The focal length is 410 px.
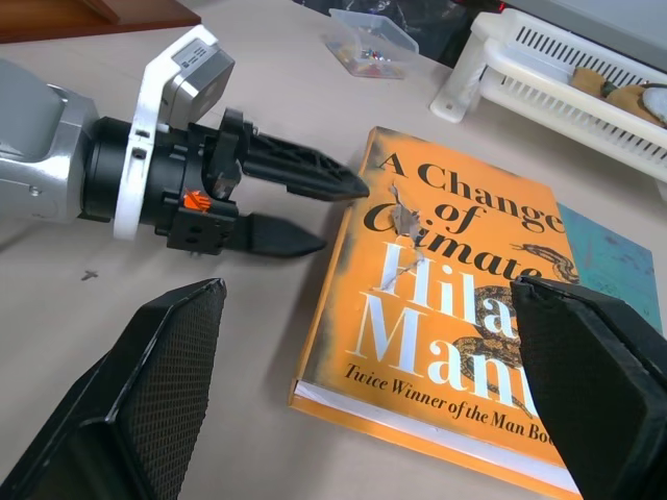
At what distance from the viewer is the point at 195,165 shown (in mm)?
200

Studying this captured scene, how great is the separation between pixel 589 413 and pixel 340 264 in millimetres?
157

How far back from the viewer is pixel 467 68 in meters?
0.520

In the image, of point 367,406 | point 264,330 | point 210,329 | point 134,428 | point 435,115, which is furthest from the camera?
point 435,115

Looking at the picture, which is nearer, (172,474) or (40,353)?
(172,474)

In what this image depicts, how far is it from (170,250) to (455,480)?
0.209m

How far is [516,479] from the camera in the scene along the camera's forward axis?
190mm

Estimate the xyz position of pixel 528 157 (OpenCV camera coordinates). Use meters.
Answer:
(0.247, -0.112, 0.500)

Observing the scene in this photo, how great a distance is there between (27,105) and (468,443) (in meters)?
0.232

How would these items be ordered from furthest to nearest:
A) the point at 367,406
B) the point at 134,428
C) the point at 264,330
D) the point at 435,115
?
the point at 435,115 > the point at 264,330 > the point at 367,406 > the point at 134,428

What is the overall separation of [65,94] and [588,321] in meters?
0.219

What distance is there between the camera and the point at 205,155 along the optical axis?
203 millimetres

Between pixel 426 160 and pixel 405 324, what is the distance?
0.510 ft

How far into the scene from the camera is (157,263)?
25.2 centimetres

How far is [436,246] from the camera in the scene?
0.818ft

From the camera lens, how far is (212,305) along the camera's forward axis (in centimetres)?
9.4

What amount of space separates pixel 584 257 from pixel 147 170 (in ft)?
1.068

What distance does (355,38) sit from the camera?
0.551 metres

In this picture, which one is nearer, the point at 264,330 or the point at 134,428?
the point at 134,428

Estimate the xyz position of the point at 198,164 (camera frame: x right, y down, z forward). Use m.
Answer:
(-0.062, -0.042, 0.200)

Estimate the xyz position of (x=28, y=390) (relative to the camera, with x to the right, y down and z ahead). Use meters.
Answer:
(-0.134, 0.063, 0.184)

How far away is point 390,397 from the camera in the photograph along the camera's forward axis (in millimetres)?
176

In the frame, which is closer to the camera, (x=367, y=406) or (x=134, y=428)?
(x=134, y=428)
